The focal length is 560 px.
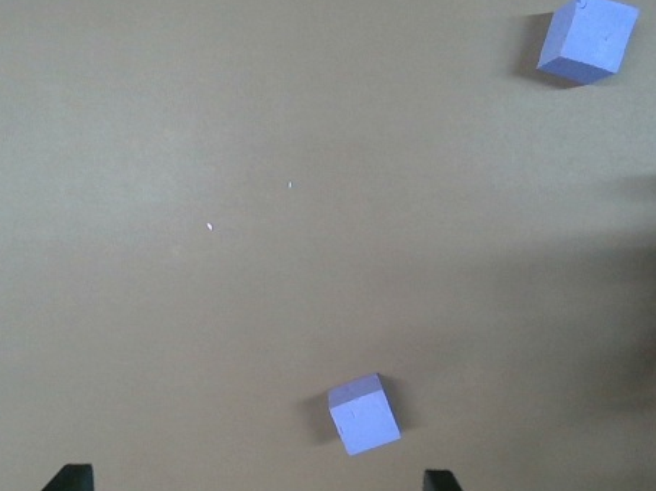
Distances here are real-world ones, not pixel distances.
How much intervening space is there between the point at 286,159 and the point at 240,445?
33.6cm

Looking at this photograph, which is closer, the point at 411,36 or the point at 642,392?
the point at 411,36

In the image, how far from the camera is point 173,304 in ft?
2.05

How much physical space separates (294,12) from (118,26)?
0.621 ft

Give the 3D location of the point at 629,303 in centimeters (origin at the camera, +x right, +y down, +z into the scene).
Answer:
(34.2, 6.7, 65.1)

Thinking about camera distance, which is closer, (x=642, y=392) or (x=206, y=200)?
(x=206, y=200)

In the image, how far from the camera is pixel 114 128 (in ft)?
2.00

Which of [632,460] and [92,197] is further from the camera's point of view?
[632,460]

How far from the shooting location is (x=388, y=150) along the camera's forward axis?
626 mm

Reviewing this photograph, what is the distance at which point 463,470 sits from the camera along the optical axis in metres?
0.66

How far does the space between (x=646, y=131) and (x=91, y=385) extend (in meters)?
0.69

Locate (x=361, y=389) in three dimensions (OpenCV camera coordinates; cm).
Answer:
(3.6, 15.8, 60.6)

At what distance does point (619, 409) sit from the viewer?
0.66 meters

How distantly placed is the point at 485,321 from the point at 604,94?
278 millimetres

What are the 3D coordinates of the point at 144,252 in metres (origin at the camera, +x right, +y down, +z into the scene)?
(-0.207, 0.008, 0.619)

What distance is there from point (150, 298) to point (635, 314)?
55.3 cm

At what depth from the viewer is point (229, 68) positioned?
2.005 ft

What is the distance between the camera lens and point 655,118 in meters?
0.64

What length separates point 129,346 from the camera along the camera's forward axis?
2.053 ft

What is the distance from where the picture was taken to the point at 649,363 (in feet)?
2.16

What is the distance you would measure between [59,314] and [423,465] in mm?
460
